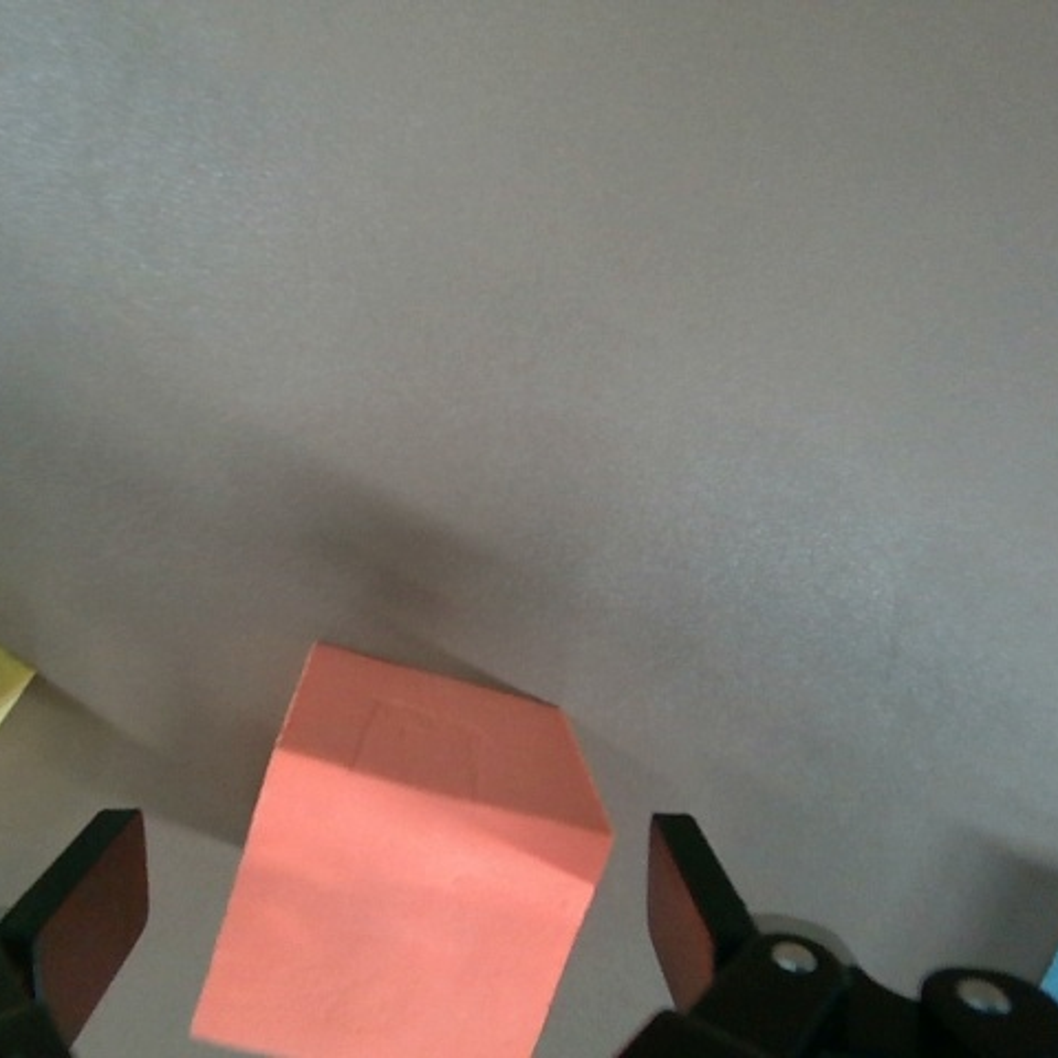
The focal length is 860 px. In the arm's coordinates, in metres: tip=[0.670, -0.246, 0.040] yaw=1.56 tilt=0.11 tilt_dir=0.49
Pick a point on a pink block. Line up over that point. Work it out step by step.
Pink block: pixel (426, 854)
Spot straight below the gripper: (396, 861)
Error right in the image ≈ 0.006 m
Error up in the image ≈ 0.011 m
Image right, in the arm's axes = (cos(yaw), sin(yaw)) = (cos(1.56), sin(1.56)) = (0.011, 1.000)
Image up, in the arm's axes = (-sin(yaw), cos(yaw)) = (-1.000, 0.011)
Move = error right × image right + error up × image up = 0.006 × (0.011, 1.000) + 0.011 × (-1.000, 0.011) = (-0.011, 0.006) m
Goal = tip + move = (0.670, -0.246) + (-0.011, 0.006) = (0.659, -0.240) m
Distance to move = √((-0.011)² + 0.006²) = 0.013 m
Already lined up (within 0.02 m)? 0.013 < 0.02, so yes
